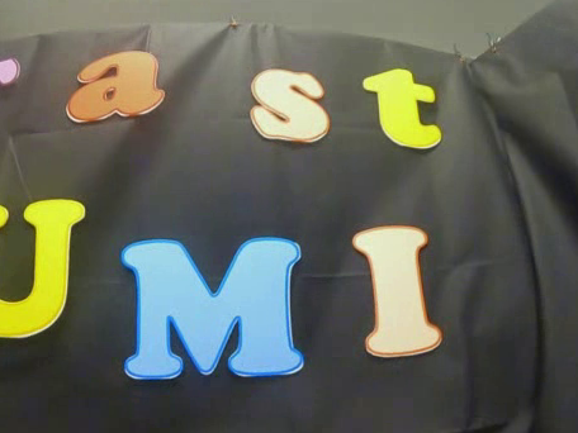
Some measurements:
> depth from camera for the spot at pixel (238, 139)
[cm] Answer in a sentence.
The distance from the camera to the spot at pixel (238, 139) is 90.4 cm.
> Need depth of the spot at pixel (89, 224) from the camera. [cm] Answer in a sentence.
Relative to the camera, the spot at pixel (89, 224) sits at a depth of 76.8 cm.
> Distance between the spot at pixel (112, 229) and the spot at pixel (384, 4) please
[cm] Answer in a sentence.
The straight-line distance between the spot at pixel (112, 229) and the spot at pixel (384, 4) is 130.2 cm.
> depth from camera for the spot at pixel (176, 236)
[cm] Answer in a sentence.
The distance between the lens and the spot at pixel (176, 236) is 79.5 cm.
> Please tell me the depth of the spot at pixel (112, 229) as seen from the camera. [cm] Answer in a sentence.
From where the picture was taken, the spot at pixel (112, 229) is about 77.4 cm away.
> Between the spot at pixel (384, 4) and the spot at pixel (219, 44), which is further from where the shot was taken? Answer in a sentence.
Of the two, the spot at pixel (219, 44) and the spot at pixel (384, 4), the farther is the spot at pixel (384, 4).
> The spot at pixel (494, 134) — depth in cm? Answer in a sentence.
The spot at pixel (494, 134) appears at a camera distance of 107.3 cm.
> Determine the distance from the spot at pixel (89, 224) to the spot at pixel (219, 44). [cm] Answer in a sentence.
The spot at pixel (219, 44) lies at a distance from the spot at pixel (89, 224) of about 62.9 cm.
